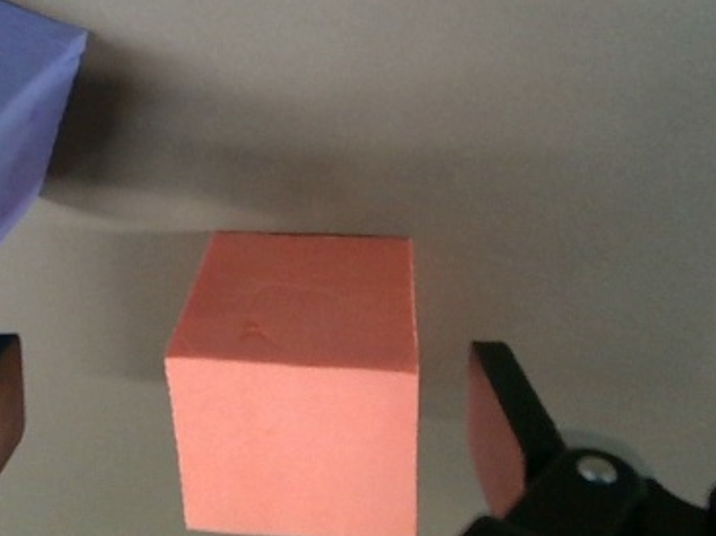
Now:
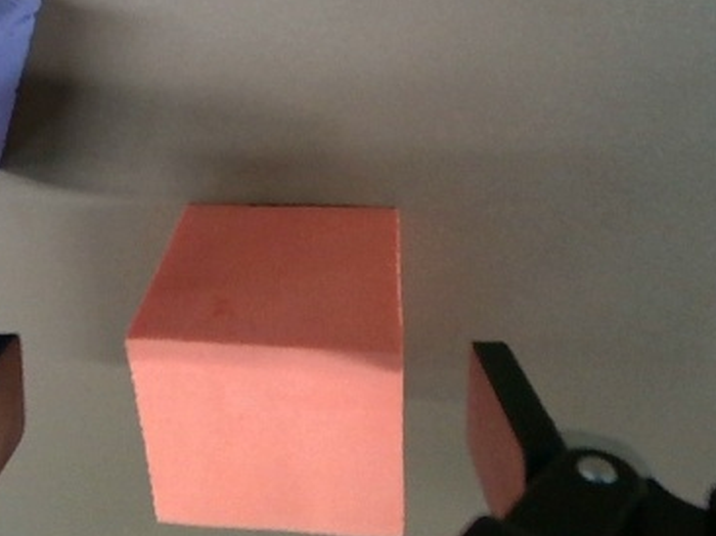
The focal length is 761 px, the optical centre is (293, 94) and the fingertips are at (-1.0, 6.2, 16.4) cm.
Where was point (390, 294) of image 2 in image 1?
[405, 317]
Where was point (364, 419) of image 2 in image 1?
[381, 433]
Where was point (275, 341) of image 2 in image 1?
[299, 360]
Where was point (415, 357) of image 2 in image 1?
[430, 377]
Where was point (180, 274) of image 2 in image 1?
[212, 297]
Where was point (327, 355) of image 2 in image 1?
[347, 373]
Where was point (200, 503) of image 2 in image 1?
[227, 512]
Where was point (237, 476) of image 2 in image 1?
[263, 486]
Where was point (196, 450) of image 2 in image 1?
[226, 462]
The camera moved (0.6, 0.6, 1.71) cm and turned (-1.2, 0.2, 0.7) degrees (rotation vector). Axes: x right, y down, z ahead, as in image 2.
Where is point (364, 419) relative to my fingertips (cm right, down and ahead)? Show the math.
Match in image 1: (381, 433)
Lens distortion: small
Corrected for the turn = (381, 433) rotated by (1.2, -0.2, -0.7) degrees = (382, 413)
Parallax in x = 382 - 364 = 18 px
Pixels from centre = 382 - 293 = 89 px
Depth = (focal length * move right - pixels from centre * move ahead) / parallax = (761 * 0.6 - 89 * 1.71) / 18 = (456.6 - 152.19) / 18 = 304.41 / 18 = 16.9 cm
Right of the camera = (x - centre x) * depth / focal length = (364 - 293) * 16.9 / 761 = 1.6 cm
Down from the camera = (y - centre y) * depth / focal length = (419 - 94) * 16.9 / 761 = 7.2 cm
Offset = (right, down, depth) - fingertips = (1.6, 7.2, 16.9) - (-1.0, 6.2, 16.4) = (2.6, 1.0, 0.5) cm
If I closed now, would that point be between the fingertips? maybe
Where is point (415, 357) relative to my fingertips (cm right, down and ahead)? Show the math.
Match in image 1: (430, 377)
Lens distortion: small, but the parallax is too slight for a reliable depth
Depth by eye: about 23.5 cm
Right of the camera = (x - centre x) * depth / focal length = (415 - 293) * 23.5 / 761 = 3.8 cm
Down from the camera = (y - centre y) * depth / focal length = (357 - 94) * 23.5 / 761 = 8.1 cm
Offset = (right, down, depth) - fingertips = (3.8, 8.1, 23.5) - (-1.0, 6.2, 16.4) = (4.8, 1.9, 7.1) cm
If I closed now, would that point be between the fingertips? no
